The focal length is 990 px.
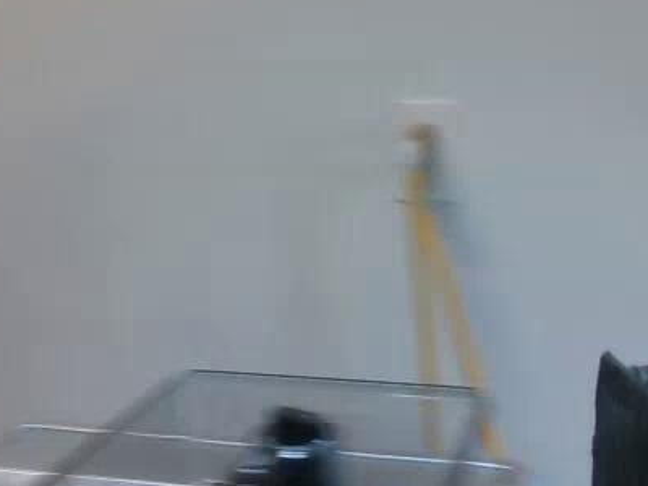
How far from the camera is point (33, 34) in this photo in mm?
1245

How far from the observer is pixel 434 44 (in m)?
1.11

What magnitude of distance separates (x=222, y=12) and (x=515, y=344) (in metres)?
0.52

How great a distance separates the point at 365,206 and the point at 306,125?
0.12 metres

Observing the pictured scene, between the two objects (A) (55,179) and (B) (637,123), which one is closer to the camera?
(B) (637,123)

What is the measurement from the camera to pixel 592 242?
112.0cm

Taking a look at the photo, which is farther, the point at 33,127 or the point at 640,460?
the point at 33,127

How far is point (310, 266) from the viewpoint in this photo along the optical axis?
1206 millimetres

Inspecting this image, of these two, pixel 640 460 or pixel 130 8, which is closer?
pixel 640 460

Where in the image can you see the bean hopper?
[229, 477]

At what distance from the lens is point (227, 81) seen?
1.18 meters

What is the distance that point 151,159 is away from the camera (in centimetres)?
123.6

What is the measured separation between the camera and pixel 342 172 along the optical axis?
3.834ft

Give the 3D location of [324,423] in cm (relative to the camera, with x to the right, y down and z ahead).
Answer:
(0.0, 7.1, 39.1)

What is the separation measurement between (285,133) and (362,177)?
0.10 m

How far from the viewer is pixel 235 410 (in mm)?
468

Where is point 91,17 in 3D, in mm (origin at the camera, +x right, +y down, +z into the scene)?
(-288, -280, 1214)

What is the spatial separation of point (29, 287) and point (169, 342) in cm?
21.6
